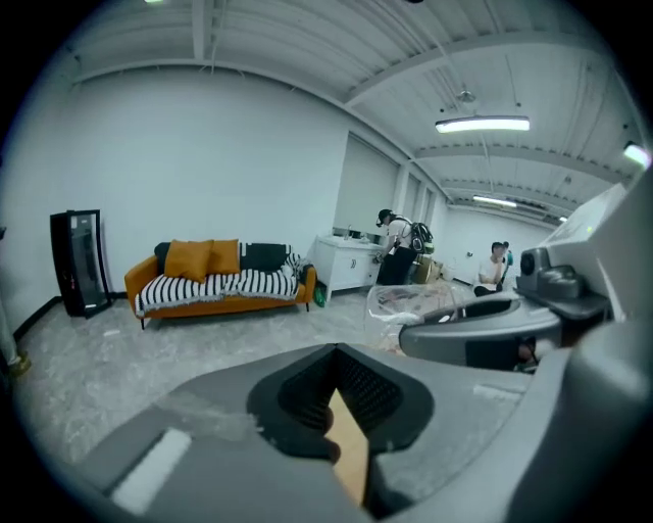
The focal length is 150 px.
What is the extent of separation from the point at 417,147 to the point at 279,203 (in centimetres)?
277.0

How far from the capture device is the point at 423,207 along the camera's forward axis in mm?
3594

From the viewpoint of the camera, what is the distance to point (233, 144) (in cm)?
120.7

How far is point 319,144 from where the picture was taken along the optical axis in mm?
1694

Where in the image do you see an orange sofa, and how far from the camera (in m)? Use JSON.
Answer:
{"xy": [219, 275], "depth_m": 1.267}

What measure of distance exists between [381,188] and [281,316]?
105.01 inches

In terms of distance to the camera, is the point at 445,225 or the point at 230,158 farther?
the point at 445,225

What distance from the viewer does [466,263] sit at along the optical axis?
12.549ft

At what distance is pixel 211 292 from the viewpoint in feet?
3.33

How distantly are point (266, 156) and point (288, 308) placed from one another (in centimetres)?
169.4

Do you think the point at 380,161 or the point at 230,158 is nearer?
the point at 230,158

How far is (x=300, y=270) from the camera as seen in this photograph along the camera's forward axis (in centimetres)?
149.4

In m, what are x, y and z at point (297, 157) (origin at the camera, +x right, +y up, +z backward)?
(-0.391, 1.264, -1.616)

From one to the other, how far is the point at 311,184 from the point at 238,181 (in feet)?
2.84

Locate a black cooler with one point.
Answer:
[76,260]

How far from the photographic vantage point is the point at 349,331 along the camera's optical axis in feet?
4.59

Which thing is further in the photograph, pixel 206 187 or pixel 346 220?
pixel 346 220

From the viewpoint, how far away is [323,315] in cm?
159.9

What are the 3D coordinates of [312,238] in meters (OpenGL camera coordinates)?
(-0.233, 0.335, -2.047)
